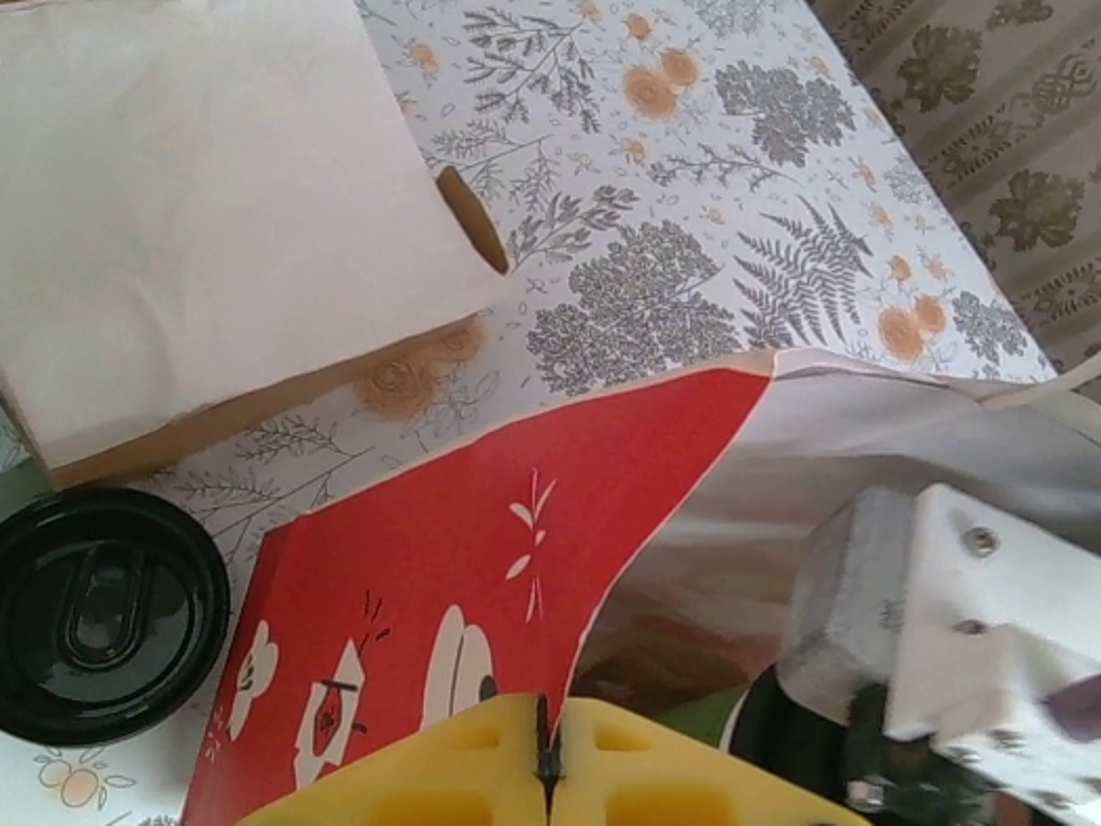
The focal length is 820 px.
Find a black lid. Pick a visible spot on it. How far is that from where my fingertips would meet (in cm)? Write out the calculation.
Where the fingertips would meet: pixel (547, 738), depth ≈ 9.4 cm
Black lid: pixel (84, 625), depth ≈ 29.9 cm
Ahead = object depth − fingertip depth = 29.9 − 9.4 = 20.5 cm
Right of the fingertips ≈ -16.6 cm
Down from the fingertips ≈ 3.4 cm
Straight-line distance = √(ahead² + right² + down²) = √(20.5² + (-16.6)² + 3.4²) = 26.6 cm
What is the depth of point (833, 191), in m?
0.586
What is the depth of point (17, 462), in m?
0.320
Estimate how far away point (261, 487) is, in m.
0.356
